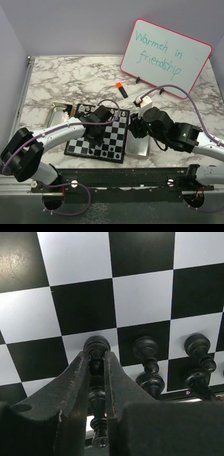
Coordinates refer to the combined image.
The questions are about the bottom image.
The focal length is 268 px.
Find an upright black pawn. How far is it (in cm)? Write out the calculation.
Location: (96, 345)
Opposite edges: (96, 335), (96, 446)
Apparent size = 446 - 335 = 111 px
Real size ≈ 6.6 cm
Distance from the camera = focal length × real size / apparent size = 268 × 6.6 / 111 = 15.9 cm
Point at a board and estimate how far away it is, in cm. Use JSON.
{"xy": [80, 252], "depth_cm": 12.5}
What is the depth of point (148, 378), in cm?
17.5
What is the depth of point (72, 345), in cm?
15.6
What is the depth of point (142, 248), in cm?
12.8
